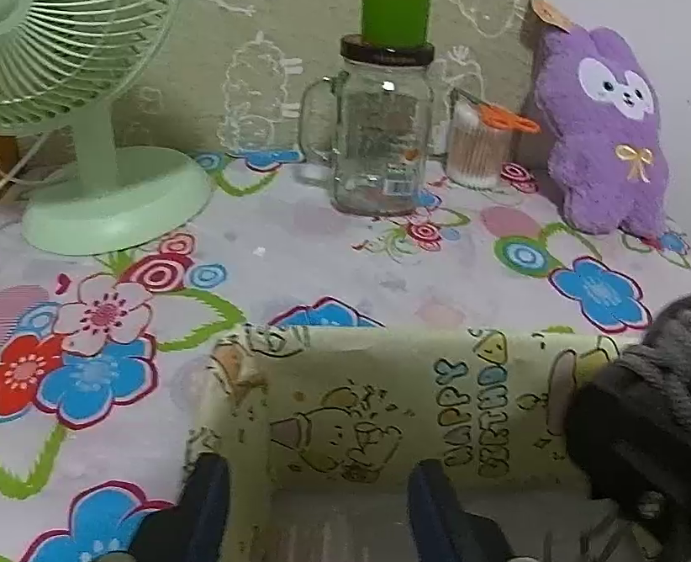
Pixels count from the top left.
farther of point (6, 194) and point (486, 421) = Point (6, 194).
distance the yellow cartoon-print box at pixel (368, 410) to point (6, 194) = 45.8 centimetres.
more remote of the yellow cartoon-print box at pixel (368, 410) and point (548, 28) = Point (548, 28).
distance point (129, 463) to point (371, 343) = 14.3 centimetres.
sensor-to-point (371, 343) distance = 16.2 centimetres.
